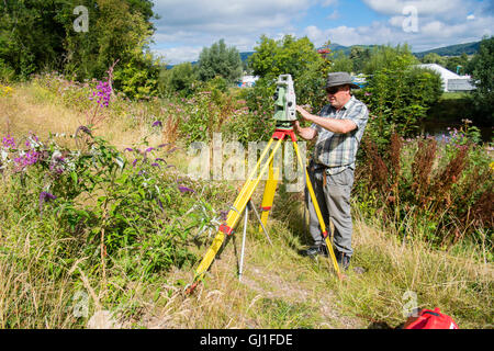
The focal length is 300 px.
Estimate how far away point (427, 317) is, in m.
1.708
